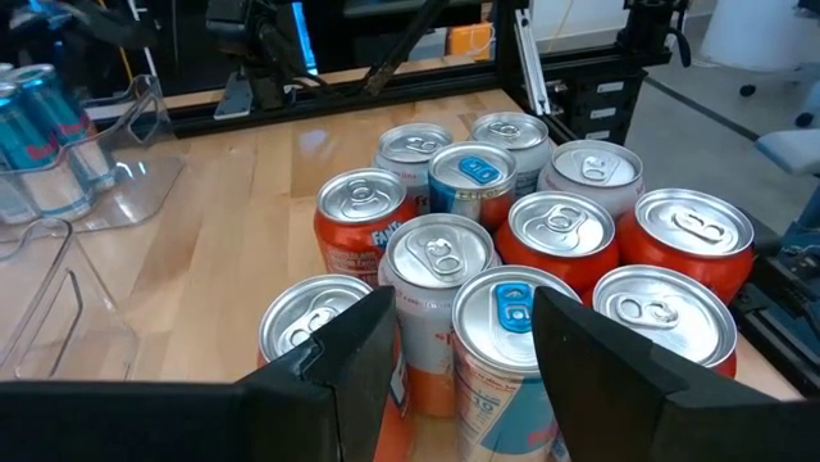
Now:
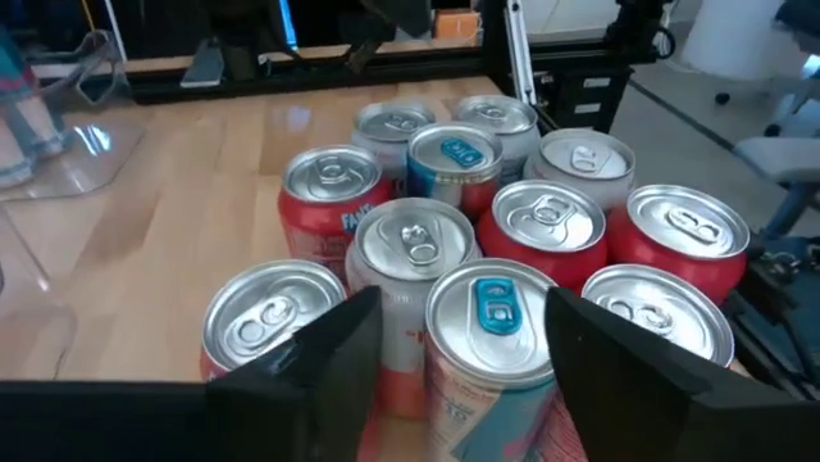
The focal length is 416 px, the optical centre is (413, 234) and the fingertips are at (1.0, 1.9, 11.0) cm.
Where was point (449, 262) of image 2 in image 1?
[471, 270]
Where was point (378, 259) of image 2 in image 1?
[407, 271]
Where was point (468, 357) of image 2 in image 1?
[491, 353]
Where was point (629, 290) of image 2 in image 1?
[639, 289]
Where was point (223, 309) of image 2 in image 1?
[275, 321]
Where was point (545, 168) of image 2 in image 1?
[557, 179]
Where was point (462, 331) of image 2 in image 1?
[486, 331]
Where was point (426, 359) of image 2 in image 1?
[454, 359]
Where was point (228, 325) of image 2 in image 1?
[281, 334]
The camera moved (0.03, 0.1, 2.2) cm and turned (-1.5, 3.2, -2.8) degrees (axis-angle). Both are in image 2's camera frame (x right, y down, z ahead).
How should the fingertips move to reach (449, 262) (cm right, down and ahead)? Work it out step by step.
Same point in image 1: (471, 270)
Lens distortion: small
Corrected for the turn = (471, 270) rotated by (1.5, -3.2, 2.8) degrees = (446, 261)
Disparity in x = 446 − 449 = -3 px, too small to triangulate
Estimated depth ≈ 18.2 cm
Right of the camera = (x − centre x) × depth ÷ focal length = (449 − 413) × 18.2 ÷ 416 = 1.6 cm
Down from the camera = (y − centre y) × depth ÷ focal length = (262 − 234) × 18.2 ÷ 416 = 1.2 cm
Offset = (right, down, depth) − fingertips = (1.6, 1.2, 18.2) − (1.0, 1.9, 11.0) = (0.6, -0.7, 7.2) cm
Between the fingers? no
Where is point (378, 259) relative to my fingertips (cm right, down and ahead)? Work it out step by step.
Same point in image 1: (407, 271)
Lens distortion: small
Corrected for the turn = (407, 271) rotated by (1.5, -3.2, 2.8) degrees = (382, 259)
Disparity in x = 382 − 378 = 4 px, too small to triangulate
Estimated depth ≈ 18.2 cm
Right of the camera = (x − centre x) × depth ÷ focal length = (378 − 413) × 18.2 ÷ 416 = -1.5 cm
Down from the camera = (y − centre y) × depth ÷ focal length = (259 − 234) × 18.2 ÷ 416 = 1.1 cm
Offset = (right, down, depth) − fingertips = (-1.5, 1.1, 18.2) − (1.0, 1.9, 11.0) = (-2.5, -0.8, 7.2) cm
Between the fingers? no
